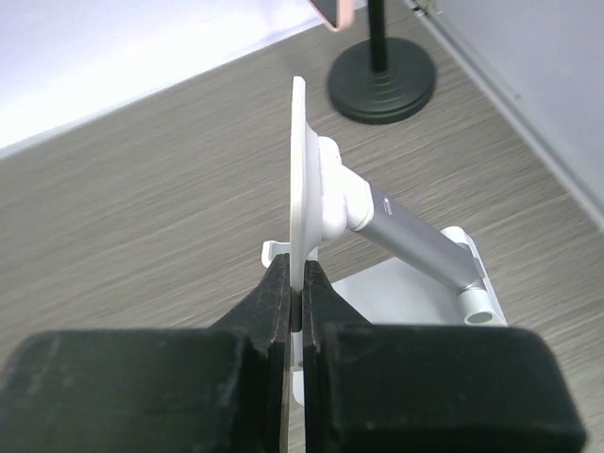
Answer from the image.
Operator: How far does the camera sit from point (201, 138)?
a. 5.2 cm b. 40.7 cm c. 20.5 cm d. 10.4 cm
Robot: b. 40.7 cm
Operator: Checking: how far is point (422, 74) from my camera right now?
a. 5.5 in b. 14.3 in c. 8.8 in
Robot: b. 14.3 in
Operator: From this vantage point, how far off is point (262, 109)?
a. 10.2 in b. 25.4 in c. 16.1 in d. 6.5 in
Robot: c. 16.1 in
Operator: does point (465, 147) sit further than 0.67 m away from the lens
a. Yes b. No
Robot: b. No
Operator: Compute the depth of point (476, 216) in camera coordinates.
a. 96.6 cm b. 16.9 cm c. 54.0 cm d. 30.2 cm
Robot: d. 30.2 cm
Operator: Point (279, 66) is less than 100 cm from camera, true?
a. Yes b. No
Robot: a. Yes
